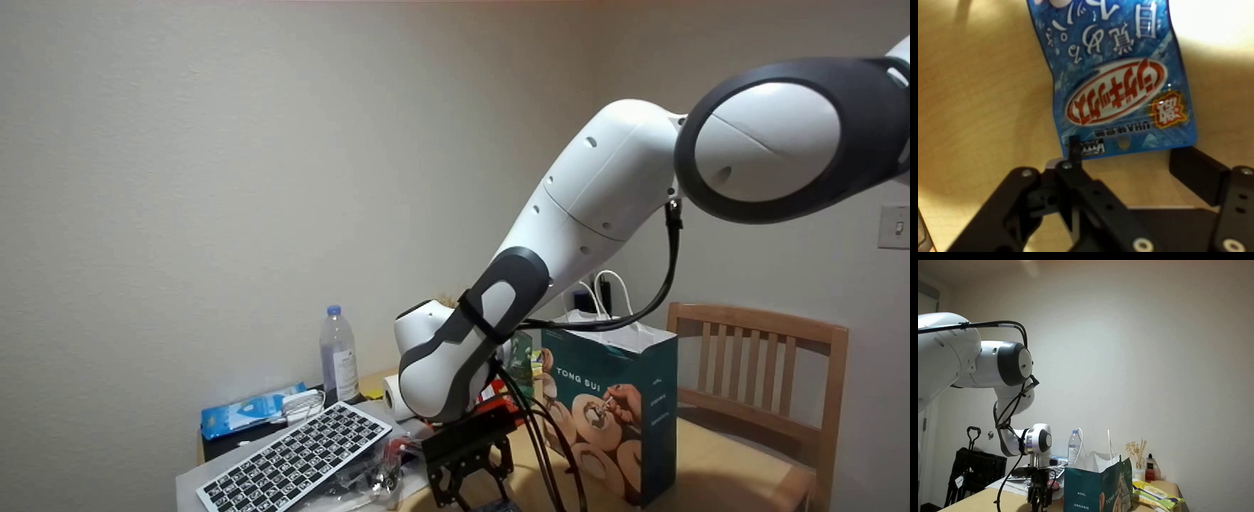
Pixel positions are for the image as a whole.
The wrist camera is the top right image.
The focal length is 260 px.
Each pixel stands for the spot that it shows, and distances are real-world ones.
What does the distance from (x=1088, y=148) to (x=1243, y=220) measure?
0.330 ft

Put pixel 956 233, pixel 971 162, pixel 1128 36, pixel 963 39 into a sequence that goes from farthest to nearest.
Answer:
pixel 956 233 > pixel 971 162 > pixel 963 39 > pixel 1128 36

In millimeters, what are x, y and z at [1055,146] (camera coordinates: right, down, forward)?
(-22, 15, 183)

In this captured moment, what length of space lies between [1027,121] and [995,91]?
3.2cm

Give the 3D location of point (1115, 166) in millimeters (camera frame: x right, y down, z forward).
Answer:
(20, 27, 175)

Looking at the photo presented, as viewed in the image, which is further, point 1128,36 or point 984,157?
point 984,157

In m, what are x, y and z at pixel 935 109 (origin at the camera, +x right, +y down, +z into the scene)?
(-0.120, -0.013, 0.202)

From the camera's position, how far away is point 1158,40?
143mm

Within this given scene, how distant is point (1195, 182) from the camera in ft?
0.444

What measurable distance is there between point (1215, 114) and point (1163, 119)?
32 millimetres

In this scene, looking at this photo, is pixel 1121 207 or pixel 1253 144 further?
pixel 1253 144

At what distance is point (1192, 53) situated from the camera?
14.9cm

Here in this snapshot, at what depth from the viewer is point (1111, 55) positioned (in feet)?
0.486

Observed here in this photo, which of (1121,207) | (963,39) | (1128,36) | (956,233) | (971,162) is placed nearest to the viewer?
(1121,207)

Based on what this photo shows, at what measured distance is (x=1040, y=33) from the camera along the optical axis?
0.536 feet

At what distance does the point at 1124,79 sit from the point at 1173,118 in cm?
3.6

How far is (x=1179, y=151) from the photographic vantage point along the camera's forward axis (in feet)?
0.507

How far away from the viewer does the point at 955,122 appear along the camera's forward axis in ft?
0.656

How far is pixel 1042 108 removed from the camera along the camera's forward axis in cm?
17.9

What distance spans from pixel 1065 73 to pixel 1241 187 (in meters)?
0.109

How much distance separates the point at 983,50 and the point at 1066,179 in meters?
0.121

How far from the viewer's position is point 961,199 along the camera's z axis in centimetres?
21.5

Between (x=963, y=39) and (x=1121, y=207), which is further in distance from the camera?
(x=963, y=39)
